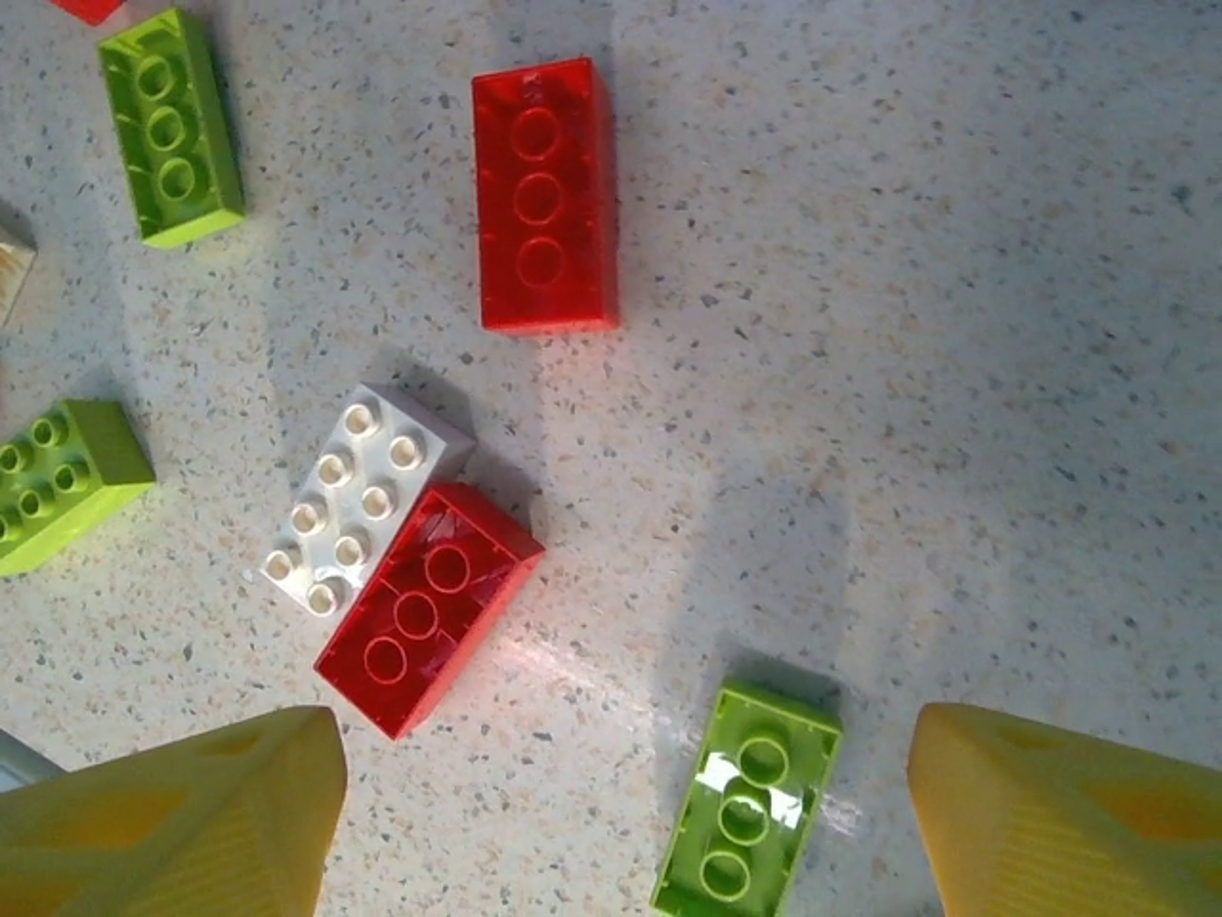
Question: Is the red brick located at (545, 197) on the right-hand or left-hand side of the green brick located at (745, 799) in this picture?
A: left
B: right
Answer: A

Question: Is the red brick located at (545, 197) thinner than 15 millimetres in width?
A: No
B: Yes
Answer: A

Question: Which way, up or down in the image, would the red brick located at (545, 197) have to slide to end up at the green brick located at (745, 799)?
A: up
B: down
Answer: B

